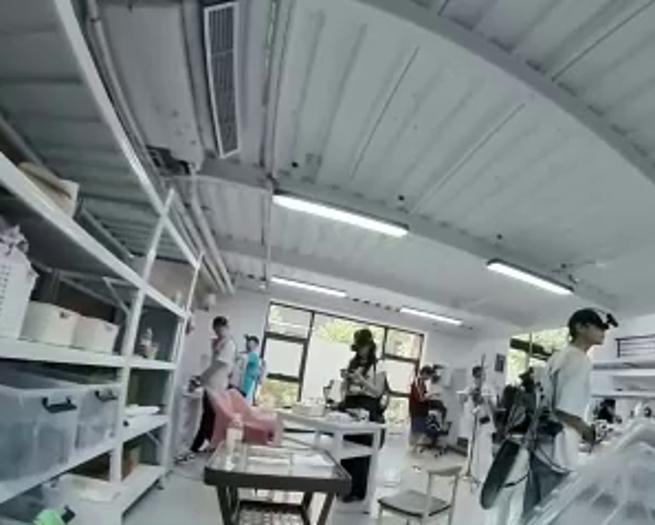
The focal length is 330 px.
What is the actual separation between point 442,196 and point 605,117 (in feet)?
4.993

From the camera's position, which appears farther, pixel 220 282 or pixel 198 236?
pixel 220 282

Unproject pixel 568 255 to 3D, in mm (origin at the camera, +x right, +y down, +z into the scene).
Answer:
(2636, -226, 3182)

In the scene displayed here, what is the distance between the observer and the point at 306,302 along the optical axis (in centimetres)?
493.3

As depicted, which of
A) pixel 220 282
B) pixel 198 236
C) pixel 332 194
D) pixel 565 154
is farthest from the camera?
pixel 220 282

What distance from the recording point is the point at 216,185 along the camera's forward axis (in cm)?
359.7

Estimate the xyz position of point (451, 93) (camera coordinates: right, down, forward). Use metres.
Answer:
(0.710, -1.094, 2.000)

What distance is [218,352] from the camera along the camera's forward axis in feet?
11.272

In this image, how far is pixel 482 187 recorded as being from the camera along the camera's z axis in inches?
106.95

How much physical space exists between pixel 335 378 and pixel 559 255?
11.110 feet

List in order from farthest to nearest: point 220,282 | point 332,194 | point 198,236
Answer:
1. point 220,282
2. point 198,236
3. point 332,194

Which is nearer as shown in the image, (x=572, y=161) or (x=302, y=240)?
(x=572, y=161)

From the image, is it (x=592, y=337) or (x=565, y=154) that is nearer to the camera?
(x=592, y=337)

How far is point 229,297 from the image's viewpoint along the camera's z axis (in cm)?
501.2

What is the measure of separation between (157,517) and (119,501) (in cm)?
60.9

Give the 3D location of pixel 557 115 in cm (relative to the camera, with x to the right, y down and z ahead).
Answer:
(119.3, -90.5, 160.1)

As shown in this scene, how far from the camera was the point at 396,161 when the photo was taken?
2754 millimetres

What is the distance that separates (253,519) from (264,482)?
1.446ft

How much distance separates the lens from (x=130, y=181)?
5.431 ft

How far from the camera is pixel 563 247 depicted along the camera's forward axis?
10.058 feet

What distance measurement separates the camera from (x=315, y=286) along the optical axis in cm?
485.4

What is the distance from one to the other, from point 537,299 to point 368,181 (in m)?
3.232

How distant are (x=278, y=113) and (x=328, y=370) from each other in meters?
3.470
